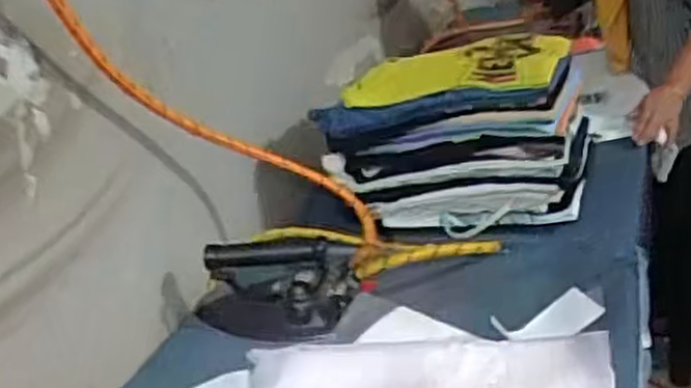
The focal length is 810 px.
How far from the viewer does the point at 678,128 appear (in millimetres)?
1510

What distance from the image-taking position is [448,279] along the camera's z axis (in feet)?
3.54

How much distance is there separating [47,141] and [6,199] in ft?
0.26

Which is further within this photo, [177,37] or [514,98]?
[177,37]

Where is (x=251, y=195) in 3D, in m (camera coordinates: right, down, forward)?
(-0.133, 0.002, 1.179)

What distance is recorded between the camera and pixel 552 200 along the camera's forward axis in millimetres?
1212

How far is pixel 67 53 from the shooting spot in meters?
0.91

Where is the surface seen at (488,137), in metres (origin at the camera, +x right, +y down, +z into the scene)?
(0.207, -0.082, 1.163)

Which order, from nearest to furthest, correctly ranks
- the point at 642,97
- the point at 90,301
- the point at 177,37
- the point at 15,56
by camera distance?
the point at 15,56, the point at 90,301, the point at 177,37, the point at 642,97

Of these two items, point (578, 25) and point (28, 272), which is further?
point (578, 25)

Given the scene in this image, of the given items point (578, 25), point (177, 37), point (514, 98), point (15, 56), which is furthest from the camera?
point (578, 25)

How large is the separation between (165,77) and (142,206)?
1.182 ft

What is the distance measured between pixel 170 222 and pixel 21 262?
0.26m

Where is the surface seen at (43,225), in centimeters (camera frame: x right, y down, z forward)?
(-31.8, 3.3, 89.7)

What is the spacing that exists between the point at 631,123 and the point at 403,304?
2.258 feet

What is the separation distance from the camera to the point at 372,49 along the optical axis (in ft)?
5.68

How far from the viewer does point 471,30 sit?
2.23 meters

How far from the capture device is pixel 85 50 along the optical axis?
2.912ft

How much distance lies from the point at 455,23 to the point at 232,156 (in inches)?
50.29

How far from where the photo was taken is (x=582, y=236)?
1.17 meters

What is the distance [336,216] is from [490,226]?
0.24 metres

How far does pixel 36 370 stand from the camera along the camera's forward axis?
2.934ft

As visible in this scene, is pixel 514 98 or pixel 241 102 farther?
pixel 241 102
